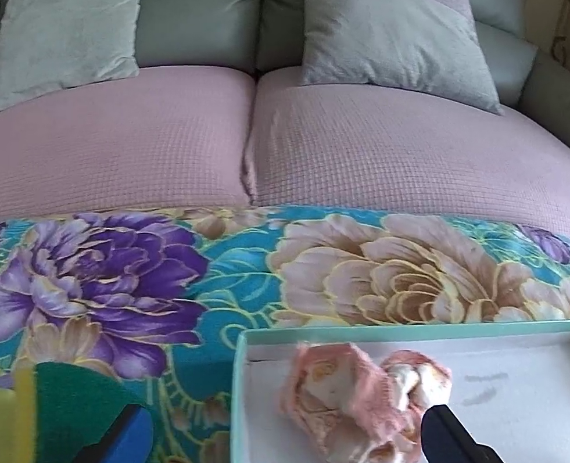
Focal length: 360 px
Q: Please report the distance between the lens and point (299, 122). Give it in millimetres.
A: About 470 millimetres
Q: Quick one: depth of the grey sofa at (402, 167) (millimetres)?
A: About 394 millimetres
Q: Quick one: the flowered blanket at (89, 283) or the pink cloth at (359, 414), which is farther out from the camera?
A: The flowered blanket
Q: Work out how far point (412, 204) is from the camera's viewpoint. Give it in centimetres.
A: About 37 centimetres
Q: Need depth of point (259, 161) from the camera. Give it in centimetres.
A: About 43 centimetres
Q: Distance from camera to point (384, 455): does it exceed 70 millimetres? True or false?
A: True
